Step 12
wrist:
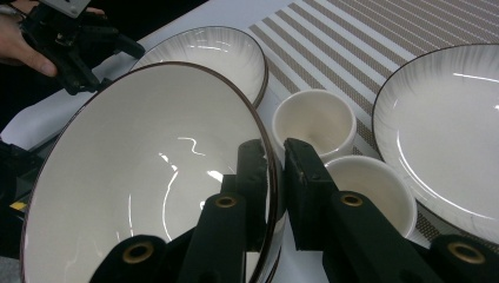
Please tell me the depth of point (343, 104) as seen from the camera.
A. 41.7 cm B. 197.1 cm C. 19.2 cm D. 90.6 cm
C
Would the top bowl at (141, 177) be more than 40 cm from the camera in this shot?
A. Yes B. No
B
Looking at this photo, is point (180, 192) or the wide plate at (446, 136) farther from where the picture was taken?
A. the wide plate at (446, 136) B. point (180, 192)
A
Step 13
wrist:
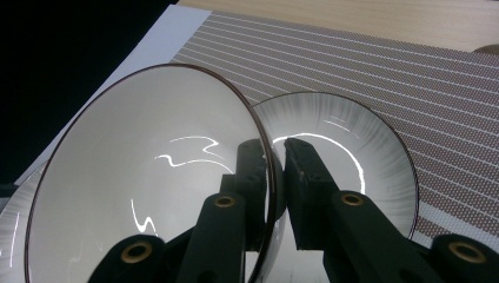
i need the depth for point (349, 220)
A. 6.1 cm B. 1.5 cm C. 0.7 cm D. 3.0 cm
A
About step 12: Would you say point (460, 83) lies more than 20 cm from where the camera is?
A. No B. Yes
B
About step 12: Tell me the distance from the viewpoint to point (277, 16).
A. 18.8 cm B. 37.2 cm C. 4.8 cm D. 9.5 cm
B
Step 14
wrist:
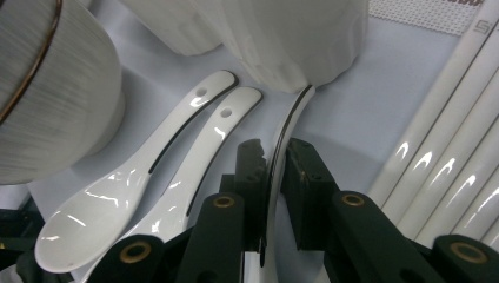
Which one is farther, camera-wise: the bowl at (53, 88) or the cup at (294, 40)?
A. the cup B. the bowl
B
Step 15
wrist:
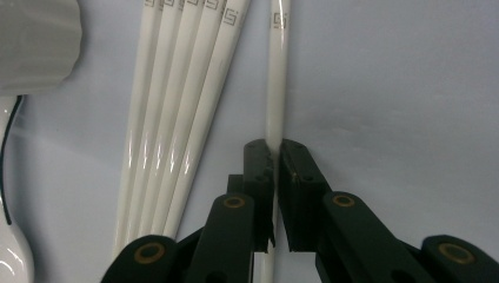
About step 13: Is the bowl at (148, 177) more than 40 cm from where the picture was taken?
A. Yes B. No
B
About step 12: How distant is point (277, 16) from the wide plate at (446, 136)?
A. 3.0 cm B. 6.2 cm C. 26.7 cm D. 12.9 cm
C
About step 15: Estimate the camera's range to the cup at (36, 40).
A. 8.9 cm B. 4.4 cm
A
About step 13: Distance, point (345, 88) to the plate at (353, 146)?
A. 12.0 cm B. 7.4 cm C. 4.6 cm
B
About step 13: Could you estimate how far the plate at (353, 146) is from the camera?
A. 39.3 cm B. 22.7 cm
B
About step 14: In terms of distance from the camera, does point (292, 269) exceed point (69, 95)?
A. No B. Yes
A
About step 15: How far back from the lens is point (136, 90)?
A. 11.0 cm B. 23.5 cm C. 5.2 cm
A
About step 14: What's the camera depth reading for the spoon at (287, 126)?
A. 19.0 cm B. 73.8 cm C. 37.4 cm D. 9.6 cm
D
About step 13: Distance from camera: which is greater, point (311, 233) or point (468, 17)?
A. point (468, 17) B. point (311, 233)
A
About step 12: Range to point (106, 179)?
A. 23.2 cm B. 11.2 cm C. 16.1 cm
C
